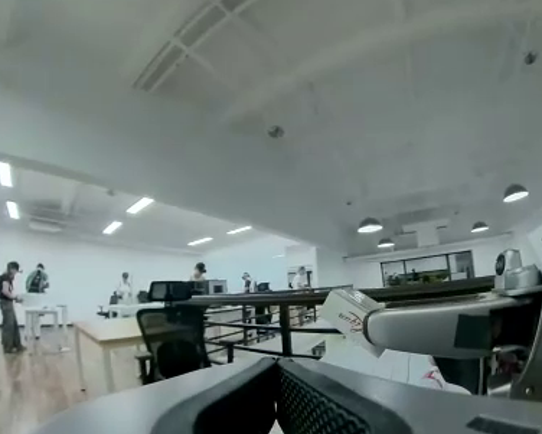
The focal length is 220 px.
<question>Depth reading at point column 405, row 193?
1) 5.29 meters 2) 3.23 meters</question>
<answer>1</answer>
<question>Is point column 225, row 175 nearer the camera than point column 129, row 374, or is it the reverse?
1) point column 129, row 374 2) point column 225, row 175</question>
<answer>1</answer>
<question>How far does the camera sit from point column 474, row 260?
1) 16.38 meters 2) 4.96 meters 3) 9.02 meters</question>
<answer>2</answer>
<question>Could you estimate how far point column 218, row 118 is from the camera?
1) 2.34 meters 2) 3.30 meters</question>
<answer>2</answer>
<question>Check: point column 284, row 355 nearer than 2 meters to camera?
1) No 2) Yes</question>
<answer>2</answer>
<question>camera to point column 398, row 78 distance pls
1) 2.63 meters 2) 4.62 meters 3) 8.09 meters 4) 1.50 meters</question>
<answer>1</answer>
